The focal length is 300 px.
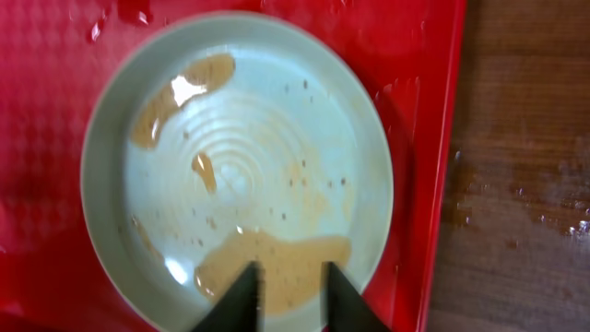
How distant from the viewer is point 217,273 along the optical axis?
186mm

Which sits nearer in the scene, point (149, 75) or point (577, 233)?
point (577, 233)

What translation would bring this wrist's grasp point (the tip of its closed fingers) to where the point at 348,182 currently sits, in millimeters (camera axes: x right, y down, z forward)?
(31, -25, 69)

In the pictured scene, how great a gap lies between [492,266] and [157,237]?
196 millimetres

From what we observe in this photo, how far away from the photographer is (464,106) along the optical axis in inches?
5.97

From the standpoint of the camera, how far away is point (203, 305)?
7.43 inches

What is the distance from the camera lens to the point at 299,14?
0.169m

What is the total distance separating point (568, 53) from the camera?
0.141 metres

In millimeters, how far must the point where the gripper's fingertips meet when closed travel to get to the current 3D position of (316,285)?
85

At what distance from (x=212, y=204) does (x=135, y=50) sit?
0.115 meters

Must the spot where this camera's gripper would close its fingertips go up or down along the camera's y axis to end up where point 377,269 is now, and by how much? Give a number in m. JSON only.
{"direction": "down", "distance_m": 0.022}

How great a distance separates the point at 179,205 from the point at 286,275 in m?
0.081

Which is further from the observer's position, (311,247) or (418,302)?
(311,247)

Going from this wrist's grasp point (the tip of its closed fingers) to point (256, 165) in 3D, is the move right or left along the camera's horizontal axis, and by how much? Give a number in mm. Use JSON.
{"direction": "left", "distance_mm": 21}

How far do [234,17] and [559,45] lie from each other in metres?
0.162

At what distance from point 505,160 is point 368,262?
86mm

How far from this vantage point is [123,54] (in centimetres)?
20.0

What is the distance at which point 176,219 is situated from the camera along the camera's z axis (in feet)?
0.630

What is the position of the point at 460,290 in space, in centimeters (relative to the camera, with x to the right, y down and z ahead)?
(8.7, 6.5, 15.3)

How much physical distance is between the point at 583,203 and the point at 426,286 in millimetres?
83

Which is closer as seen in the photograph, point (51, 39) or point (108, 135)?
point (108, 135)

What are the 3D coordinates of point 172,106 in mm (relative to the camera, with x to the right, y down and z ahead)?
(-76, -37, 191)

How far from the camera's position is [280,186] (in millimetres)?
175

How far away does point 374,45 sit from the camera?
0.159 metres

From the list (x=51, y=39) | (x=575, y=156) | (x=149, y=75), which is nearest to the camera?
(x=575, y=156)

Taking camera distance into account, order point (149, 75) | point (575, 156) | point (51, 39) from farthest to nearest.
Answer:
point (51, 39), point (149, 75), point (575, 156)

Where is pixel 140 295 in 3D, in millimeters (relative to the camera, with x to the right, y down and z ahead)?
(-96, 82, 187)
